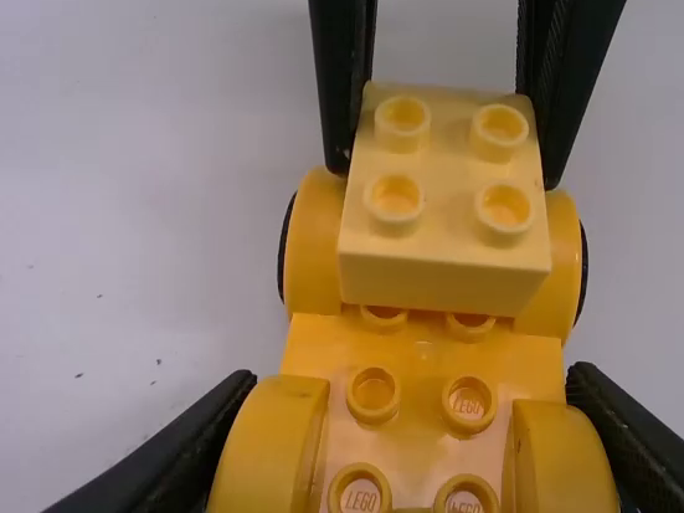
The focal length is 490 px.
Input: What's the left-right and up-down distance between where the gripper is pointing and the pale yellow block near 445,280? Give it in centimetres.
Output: right: 0.5 centimeters, then up: 3.1 centimeters
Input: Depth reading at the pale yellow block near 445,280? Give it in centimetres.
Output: 7.5 centimeters
